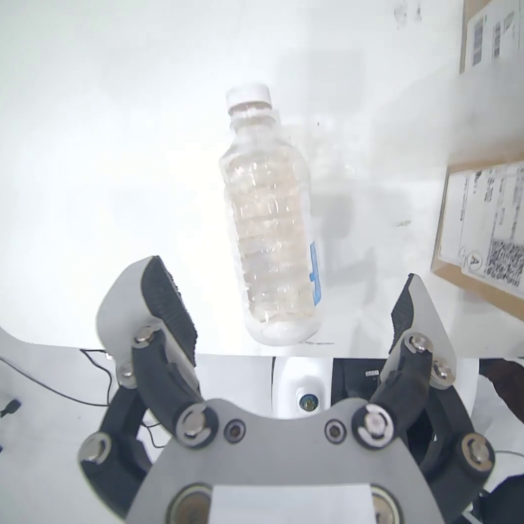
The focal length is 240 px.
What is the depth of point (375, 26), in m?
0.172
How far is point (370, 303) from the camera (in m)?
0.241
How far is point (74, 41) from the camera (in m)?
0.166
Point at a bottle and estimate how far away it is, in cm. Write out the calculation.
Pixel: (272, 223)
Opposite edges: (252, 83), (289, 345)
Span in pixels = sqrt((289 - 252)^2 + (345 - 83)^2) = 265 px
True span ≈ 17.9 cm
Depth = focal length * true span / span in pixels = 240 * 17.9 / 265 = 16.2 cm
